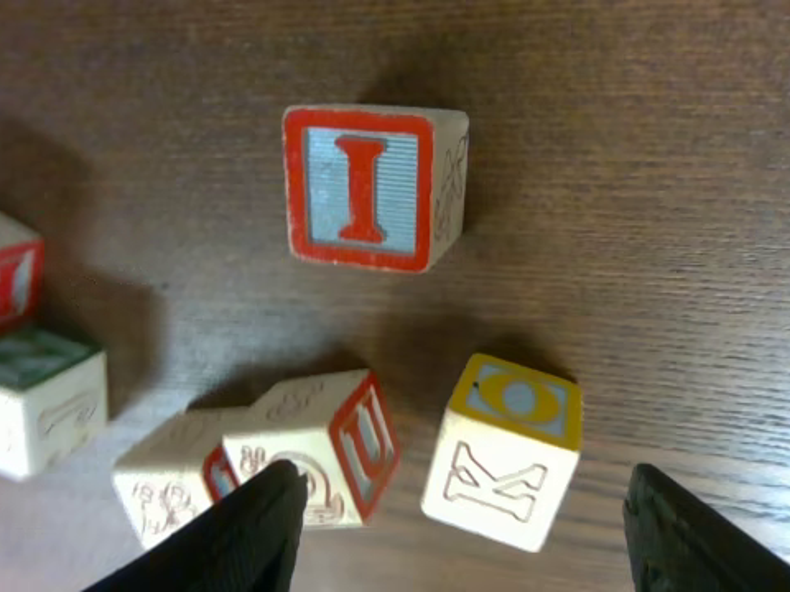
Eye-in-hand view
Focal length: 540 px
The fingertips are 5.1 cm off the table.
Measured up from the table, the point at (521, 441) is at 3.1 cm.
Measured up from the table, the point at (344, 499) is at 3.0 cm.
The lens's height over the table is 12.6 cm.
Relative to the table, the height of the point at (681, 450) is 0.0 cm.
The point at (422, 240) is 3.0 cm above the table.
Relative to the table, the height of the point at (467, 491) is 3.1 cm.
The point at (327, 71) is 0.0 cm above the table.
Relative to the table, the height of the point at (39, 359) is 1.5 cm.
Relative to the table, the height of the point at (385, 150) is 3.1 cm.
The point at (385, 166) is 3.1 cm above the table.
